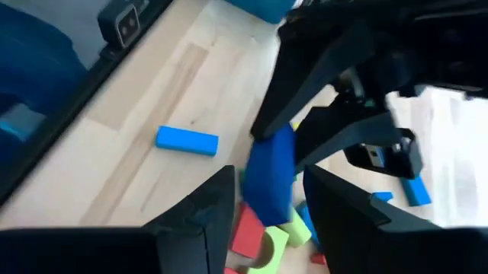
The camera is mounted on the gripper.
With the camera turned upside down around its lens axis, which side of the green block at 295,227 would the blue block at 177,139 be on, left or right? -> right
In this frame rotated by 180 degrees, is the green block at 295,227 to the right or left of the blue block at 177,139? -> left
